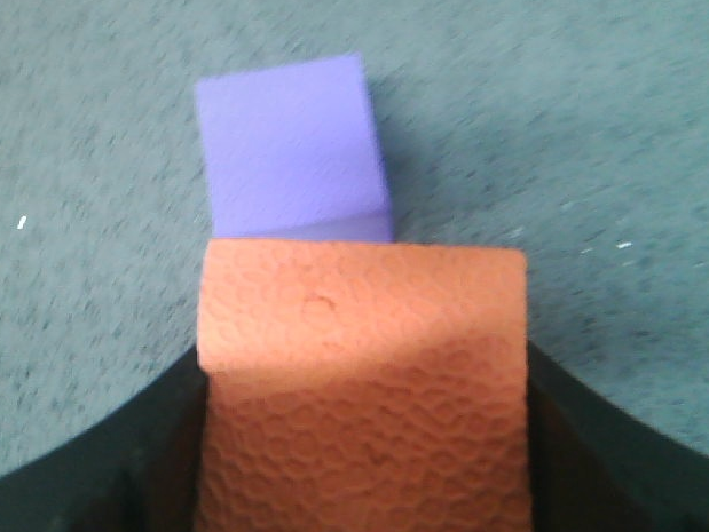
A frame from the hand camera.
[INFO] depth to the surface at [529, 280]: 24 centimeters
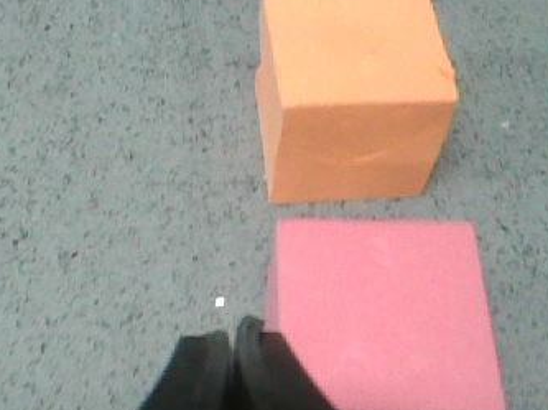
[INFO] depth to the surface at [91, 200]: 31 centimeters
